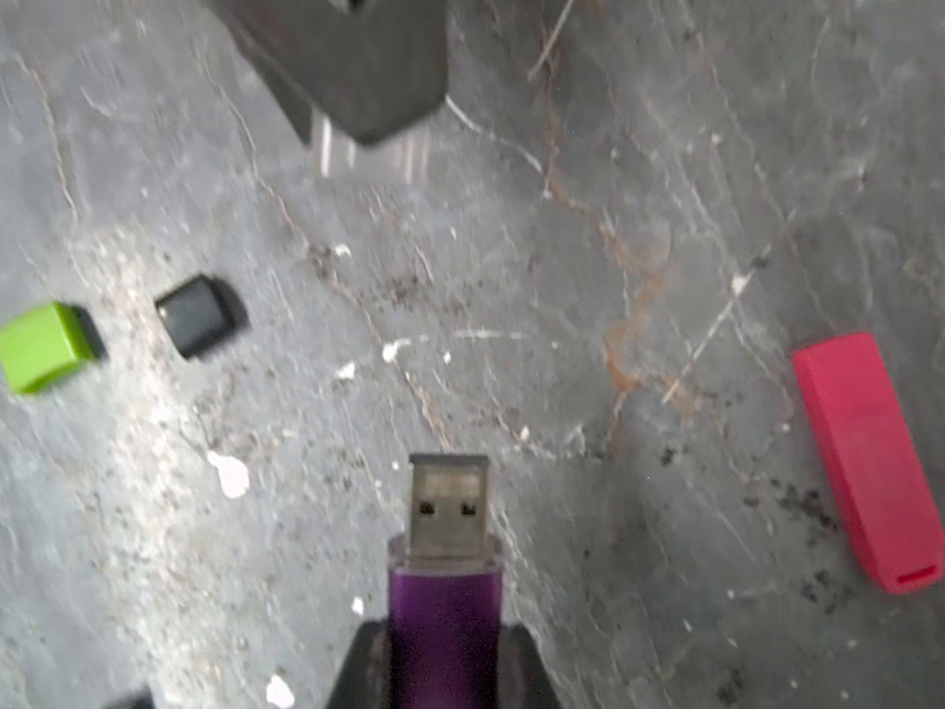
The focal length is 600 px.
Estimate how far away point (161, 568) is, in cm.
15.5
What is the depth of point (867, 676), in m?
0.152
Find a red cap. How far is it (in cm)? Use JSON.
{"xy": [888, 511], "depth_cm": 14.6}
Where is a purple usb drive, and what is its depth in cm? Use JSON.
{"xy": [446, 578], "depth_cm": 8.9}
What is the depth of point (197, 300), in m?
0.155
